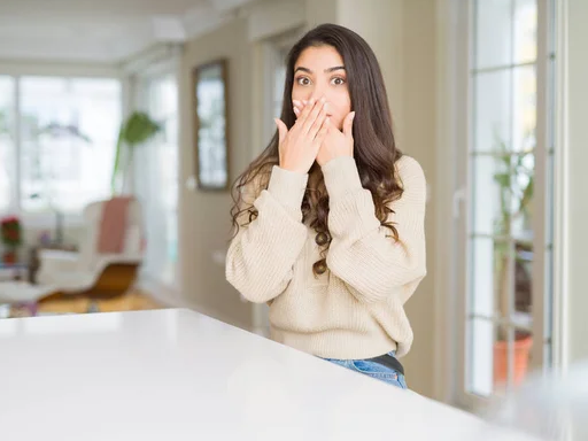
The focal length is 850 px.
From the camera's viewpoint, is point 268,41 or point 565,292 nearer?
point 565,292

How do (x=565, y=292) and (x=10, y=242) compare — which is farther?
(x=10, y=242)

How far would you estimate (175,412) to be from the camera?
2.76 ft

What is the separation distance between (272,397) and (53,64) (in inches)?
354

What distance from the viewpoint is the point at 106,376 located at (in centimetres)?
103

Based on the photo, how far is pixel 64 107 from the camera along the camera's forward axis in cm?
945

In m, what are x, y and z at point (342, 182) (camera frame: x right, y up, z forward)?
(0.09, 0.07, 1.51)

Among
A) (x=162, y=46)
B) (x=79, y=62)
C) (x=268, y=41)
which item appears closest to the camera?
(x=268, y=41)

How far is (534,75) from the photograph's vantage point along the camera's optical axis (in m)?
3.36

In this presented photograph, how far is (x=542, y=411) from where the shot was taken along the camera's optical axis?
1.71ft

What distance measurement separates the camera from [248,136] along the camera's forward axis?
5982mm

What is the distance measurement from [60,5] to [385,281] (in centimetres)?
609

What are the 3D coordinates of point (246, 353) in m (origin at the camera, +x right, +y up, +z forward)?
(-0.06, -0.18, 1.15)

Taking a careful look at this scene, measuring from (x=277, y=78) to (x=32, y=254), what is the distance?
13.9ft

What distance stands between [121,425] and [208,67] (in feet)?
19.9

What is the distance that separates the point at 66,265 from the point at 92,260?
273 millimetres

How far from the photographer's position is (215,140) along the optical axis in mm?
6601

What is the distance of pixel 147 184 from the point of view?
9173 millimetres

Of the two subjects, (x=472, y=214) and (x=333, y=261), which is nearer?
(x=333, y=261)

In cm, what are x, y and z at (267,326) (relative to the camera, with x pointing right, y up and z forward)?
(-18, -70, 560)

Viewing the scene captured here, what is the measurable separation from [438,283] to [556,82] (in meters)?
1.12

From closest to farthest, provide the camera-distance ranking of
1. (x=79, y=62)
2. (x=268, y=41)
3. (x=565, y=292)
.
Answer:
(x=565, y=292) < (x=268, y=41) < (x=79, y=62)

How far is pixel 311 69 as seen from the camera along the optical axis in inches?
60.7
